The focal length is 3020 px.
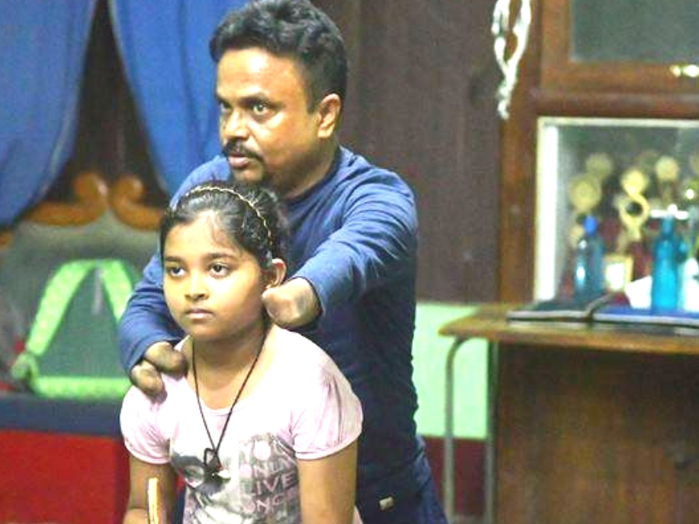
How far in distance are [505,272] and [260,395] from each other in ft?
17.2

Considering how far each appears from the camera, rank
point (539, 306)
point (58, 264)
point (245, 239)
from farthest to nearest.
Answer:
point (58, 264) > point (539, 306) > point (245, 239)

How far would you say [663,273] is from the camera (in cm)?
845

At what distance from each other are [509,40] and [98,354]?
5.43 feet

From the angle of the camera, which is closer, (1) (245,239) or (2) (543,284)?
(1) (245,239)

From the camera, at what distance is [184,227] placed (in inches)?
159

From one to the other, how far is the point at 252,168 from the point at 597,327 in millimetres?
3893

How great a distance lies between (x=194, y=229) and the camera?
13.2 feet

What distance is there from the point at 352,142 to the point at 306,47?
5132mm

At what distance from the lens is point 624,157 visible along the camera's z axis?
9.15 meters

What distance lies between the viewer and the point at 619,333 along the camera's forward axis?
7928 mm

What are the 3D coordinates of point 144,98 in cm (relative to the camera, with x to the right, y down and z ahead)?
(-63, -51, 935)

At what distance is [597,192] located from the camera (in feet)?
30.1

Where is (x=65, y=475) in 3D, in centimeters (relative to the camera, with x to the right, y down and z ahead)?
(-88, 66, 931)

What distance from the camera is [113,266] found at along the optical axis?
31.6ft

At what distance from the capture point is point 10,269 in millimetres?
9980

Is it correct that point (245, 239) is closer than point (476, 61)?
Yes

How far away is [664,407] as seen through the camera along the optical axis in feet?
27.6

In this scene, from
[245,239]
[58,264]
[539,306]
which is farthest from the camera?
[58,264]

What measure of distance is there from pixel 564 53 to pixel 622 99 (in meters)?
0.23

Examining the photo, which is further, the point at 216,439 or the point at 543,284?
the point at 543,284

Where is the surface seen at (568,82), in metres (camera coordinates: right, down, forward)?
(0.65, -0.54, 9.04)

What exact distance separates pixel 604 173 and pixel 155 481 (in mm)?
5163
